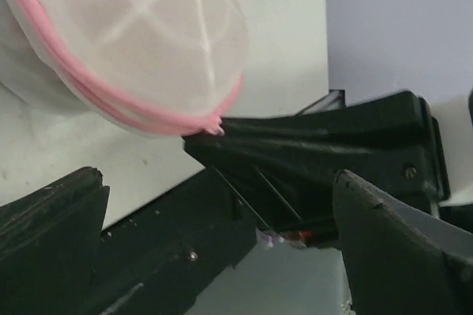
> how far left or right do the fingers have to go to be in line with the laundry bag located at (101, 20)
4.4 centimetres left.
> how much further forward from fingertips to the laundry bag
4.9 centimetres.
